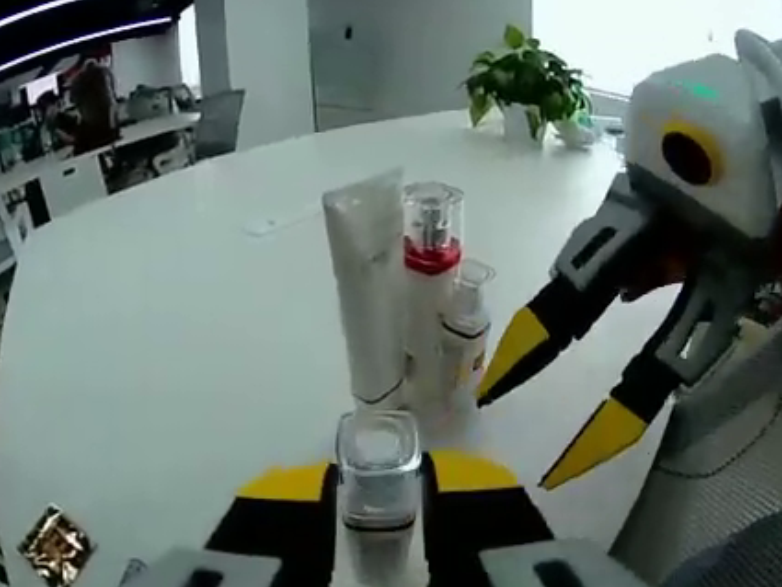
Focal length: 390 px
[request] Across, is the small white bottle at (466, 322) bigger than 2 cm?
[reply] Yes
